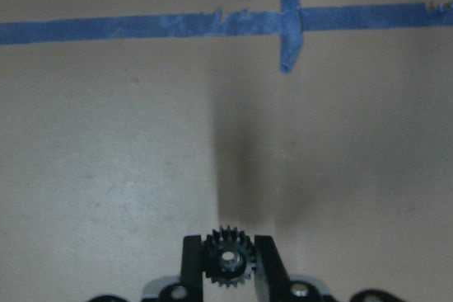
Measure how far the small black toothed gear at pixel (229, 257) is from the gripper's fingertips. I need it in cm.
1.2 cm

